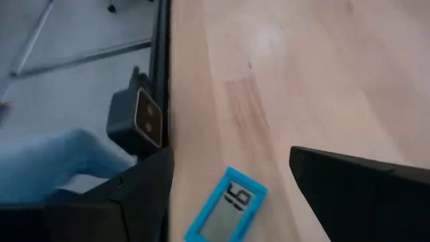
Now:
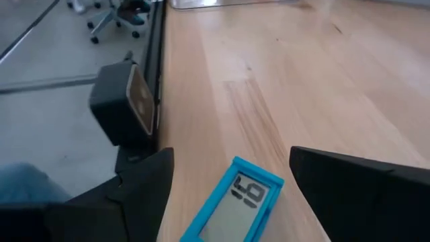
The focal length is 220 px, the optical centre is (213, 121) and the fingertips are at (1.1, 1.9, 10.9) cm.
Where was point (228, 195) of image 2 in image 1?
[221, 200]
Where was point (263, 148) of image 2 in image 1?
[257, 153]
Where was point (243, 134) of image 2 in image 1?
[239, 138]
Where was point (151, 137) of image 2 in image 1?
[160, 146]
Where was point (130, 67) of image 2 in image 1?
[136, 93]
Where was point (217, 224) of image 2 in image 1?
[213, 224]
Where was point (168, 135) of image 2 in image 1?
[175, 138]
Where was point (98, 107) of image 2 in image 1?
[112, 133]
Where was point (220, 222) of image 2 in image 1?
[215, 222]
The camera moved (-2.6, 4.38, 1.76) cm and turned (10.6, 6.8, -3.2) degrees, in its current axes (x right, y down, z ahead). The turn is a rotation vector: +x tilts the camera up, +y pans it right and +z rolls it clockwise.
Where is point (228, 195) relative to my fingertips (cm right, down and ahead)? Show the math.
Match in image 1: (221, 200)
Lens distortion: small
Corrected for the turn = (221, 200) rotated by (-10.6, -6.8, 3.2) degrees = (188, 250)
Disparity in y = 250 − 195 = 55 px
Pixels from centre = 250 − 121 = 129 px
Depth = (focal length × move down − pixels from centre × move ahead) ÷ disparity = (220 × 4.38 − 129 × 1.76) ÷ 55 = (963.6 − 227.04) ÷ 55 = 736.56 ÷ 55 = 13.4 cm
Right of the camera = (x − centre x) × depth ÷ focal length = (228 − 213) × 13.4 ÷ 220 = 0.9 cm
Down from the camera = (y − centre y) × depth ÷ focal length = (195 − 121) × 13.4 ÷ 220 = 4.5 cm
Offset = (right, down, depth) − fingertips = (0.9, 4.5, 13.4) − (1.1, 1.9, 10.9) = (-0.2, 2.6, 2.5) cm
Between the fingers? no
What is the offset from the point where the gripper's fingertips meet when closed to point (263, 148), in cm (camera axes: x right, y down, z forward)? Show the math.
Match in image 1: (257, 153)
Lens distortion: small
Corrected for the turn = (257, 153) rotated by (-10.6, -6.8, 3.2) degrees = (229, 197)
Disparity in y = 197 − 148 = 49 px
Pixels from centre = 197 − 121 = 76 px
Depth = (focal length × move down − pixels from centre × move ahead) ÷ disparity = (220 × 4.38 − 76 × 1.76) ÷ 49 = (963.6 − 133.76) ÷ 49 = 829.84 ÷ 49 = 16.9 cm
Right of the camera = (x − centre x) × depth ÷ focal length = (263 − 213) × 16.9 ÷ 220 = 3.8 cm
Down from the camera = (y − centre y) × depth ÷ focal length = (148 − 121) × 16.9 ÷ 220 = 2.1 cm
Offset = (right, down, depth) − fingertips = (3.8, 2.1, 16.9) − (1.1, 1.9, 10.9) = (2.7, 0.2, 6.0) cm
Between the fingers? no
